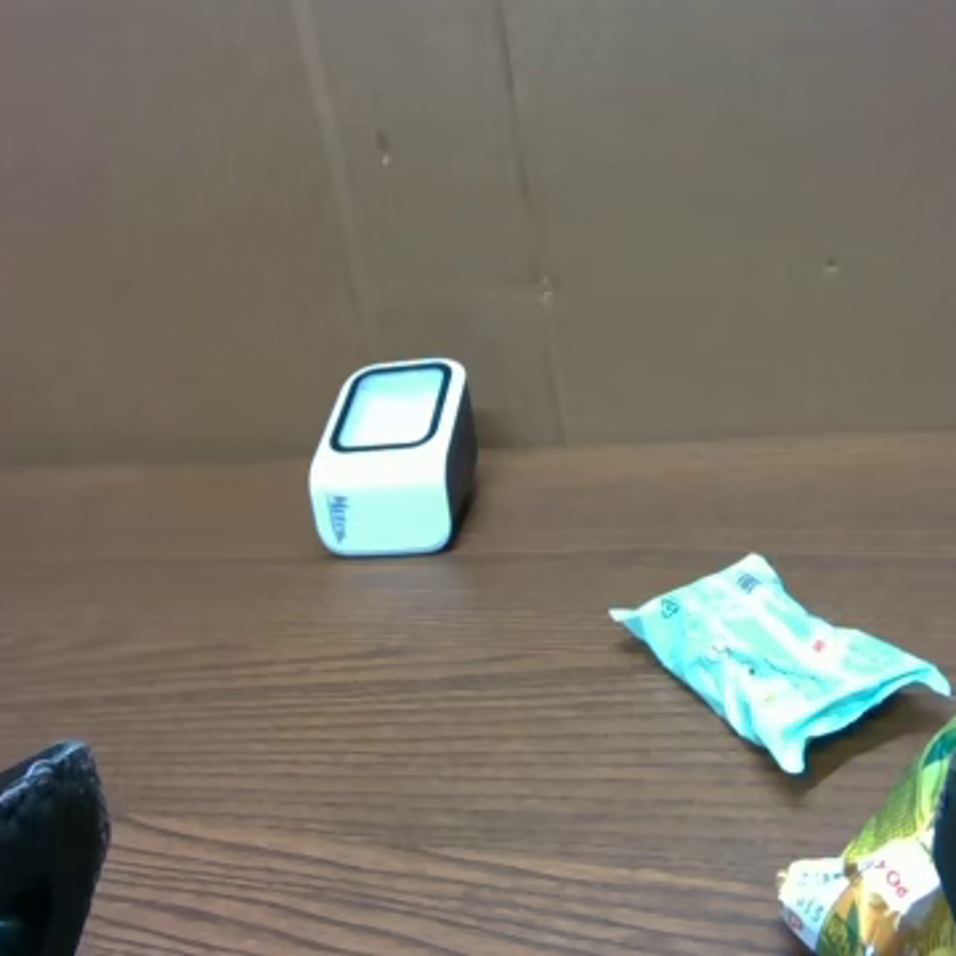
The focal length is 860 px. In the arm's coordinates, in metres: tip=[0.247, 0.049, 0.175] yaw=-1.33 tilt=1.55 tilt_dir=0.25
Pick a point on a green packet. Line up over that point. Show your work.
Green packet: at (861, 898)
Going straight down, the gripper lands: below the image
Gap right in the image ≈ 0.072 m
Gap up in the image ≈ 0.091 m
Image right, in the arm's axes = (cos(yaw), sin(yaw)) = (cos(-1.33), sin(-1.33)) = (0.238, -0.971)
Image up, in the arm's axes = (-sin(yaw), cos(yaw)) = (0.971, 0.238)
Move = gap right · image right + gap up · image up = 0.072 · (0.238, -0.971) + 0.091 · (0.971, 0.238) = (0.105, -0.048) m
New position = tip + move = (0.247, 0.049) + (0.105, -0.048) = (0.352, 0.001) m
Distance to move = √(0.105² + (-0.048)²) = 0.115 m
Lined up already (within 0.02 m)? 0.115 ≥ 0.02, so no
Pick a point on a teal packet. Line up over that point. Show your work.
Teal packet: at (792, 675)
Going straight down, the gripper lands: below the image
Gap right in the image ≈ 0.086 m
Gap up in the image ≈ 0.211 m
Image right, in the arm's axes = (cos(yaw), sin(yaw)) = (cos(-1.33), sin(-1.33)) = (0.238, -0.971)
Image up, in the arm's axes = (-sin(yaw), cos(yaw)) = (0.971, 0.238)
Move = gap right · image right + gap up · image up = 0.086 · (0.238, -0.971) + 0.211 · (0.971, 0.238) = (0.225, -0.033) m
New position = tip + move = (0.247, 0.049) + (0.225, -0.033) = (0.472, 0.016) m
Distance to move = √(0.225² + (-0.033)²) = 0.227 m
Lined up already (within 0.02 m)? 0.227 ≥ 0.02, so no
